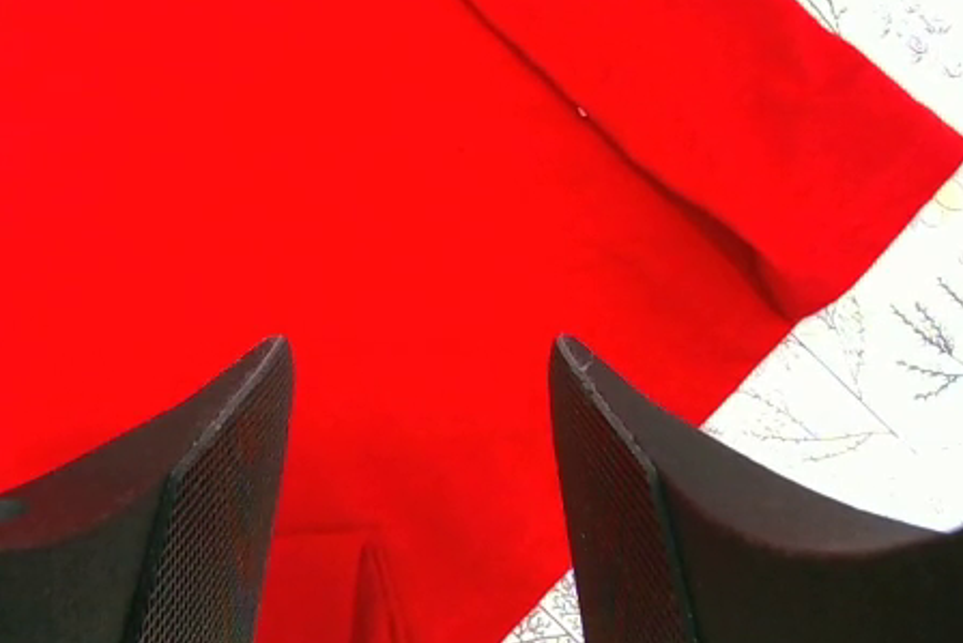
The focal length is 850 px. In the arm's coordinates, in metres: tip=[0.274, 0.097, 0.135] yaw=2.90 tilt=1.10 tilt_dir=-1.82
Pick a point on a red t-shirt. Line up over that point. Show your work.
Red t-shirt: at (170, 44)
Spot straight below the gripper: (417, 394)
Offset right in the image ≈ -0.086 m
Offset up in the image ≈ 0.118 m
Image right, in the arm's axes = (cos(yaw), sin(yaw)) = (cos(2.90), sin(2.90)) = (-0.971, 0.239)
Image up, in the arm's axes = (-sin(yaw), cos(yaw)) = (-0.239, -0.971)
Move = offset right * image right + offset up * image up = -0.086 * (-0.971, 0.239) + 0.118 * (-0.239, -0.971) = (0.055, -0.135) m
Goal = tip + move = (0.274, 0.097) + (0.055, -0.135) = (0.329, -0.038) m
Distance to move = sqrt(0.055^2 + (-0.135)^2) = 0.146 m
Lined up before moving (within 0.02 m)? 0.146 >= 0.02, so no
